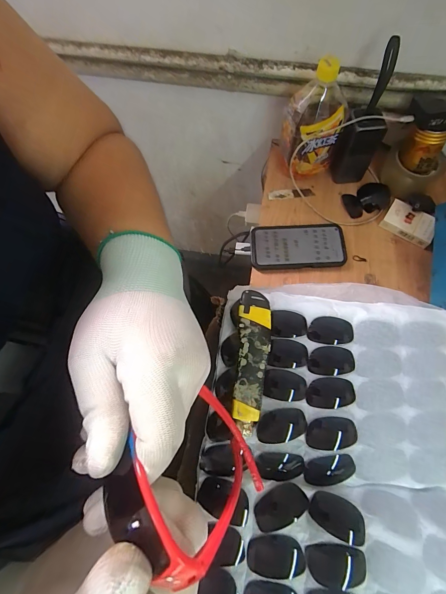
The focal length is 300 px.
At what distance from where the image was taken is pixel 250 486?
0.33 metres

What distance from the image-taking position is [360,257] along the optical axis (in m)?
0.51

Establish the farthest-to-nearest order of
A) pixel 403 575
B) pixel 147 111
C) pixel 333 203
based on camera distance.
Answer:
pixel 147 111
pixel 333 203
pixel 403 575

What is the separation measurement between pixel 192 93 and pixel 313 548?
2.282ft

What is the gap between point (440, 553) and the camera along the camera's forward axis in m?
0.28

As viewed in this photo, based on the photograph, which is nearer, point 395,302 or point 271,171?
point 395,302

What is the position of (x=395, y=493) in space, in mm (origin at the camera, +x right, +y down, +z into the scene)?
(186, 207, 316)

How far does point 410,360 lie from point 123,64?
2.125ft

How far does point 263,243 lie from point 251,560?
42.1cm

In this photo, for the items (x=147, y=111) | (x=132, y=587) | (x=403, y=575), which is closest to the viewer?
(x=132, y=587)

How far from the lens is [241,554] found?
0.31 m

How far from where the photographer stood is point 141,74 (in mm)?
521

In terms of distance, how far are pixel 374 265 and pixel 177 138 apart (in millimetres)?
531

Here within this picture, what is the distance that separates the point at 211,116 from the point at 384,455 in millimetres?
638

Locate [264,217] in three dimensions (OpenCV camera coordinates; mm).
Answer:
(84, -156, 563)

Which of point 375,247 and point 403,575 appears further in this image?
point 375,247

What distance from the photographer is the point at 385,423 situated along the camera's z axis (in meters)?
0.33

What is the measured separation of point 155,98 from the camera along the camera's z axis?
1.933 ft

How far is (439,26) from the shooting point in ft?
1.31

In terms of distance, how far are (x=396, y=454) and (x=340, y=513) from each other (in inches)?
3.54

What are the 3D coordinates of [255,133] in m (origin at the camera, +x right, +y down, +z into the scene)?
(0.072, -0.349, 0.606)

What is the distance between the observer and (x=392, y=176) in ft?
1.71

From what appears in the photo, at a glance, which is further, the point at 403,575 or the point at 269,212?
the point at 269,212
